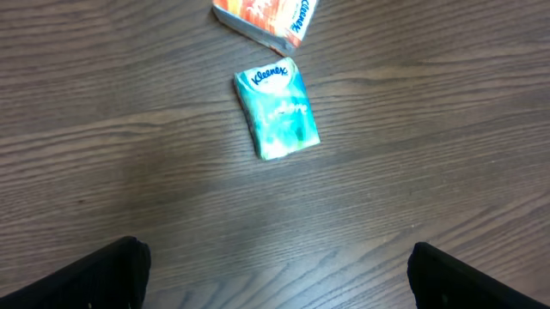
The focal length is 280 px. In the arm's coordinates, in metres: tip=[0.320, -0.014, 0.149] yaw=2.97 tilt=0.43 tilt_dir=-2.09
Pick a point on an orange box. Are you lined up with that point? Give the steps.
Orange box: at (271, 21)
Going straight down, the gripper lands at: (248, 184)
Gap right in the picture ≈ 0.017 m
Gap up in the picture ≈ 0.132 m
Picture right, in the arm's axes = (cos(yaw), sin(yaw)) = (cos(2.97), sin(2.97)) = (-0.985, 0.171)
Picture up, in the arm's axes = (-sin(yaw), cos(yaw)) = (-0.171, -0.985)
Move = gap right × picture right + gap up × picture up = 0.017 × (-0.985, 0.171) + 0.132 × (-0.171, -0.985) = (-0.039, -0.127) m
New position = tip + move = (0.320, -0.014) + (-0.039, -0.127) = (0.281, -0.141) m
Distance to move = √((-0.039)² + (-0.127)²) = 0.133 m
Lined up (within 0.02 m)? 0.133 ≥ 0.02, so no
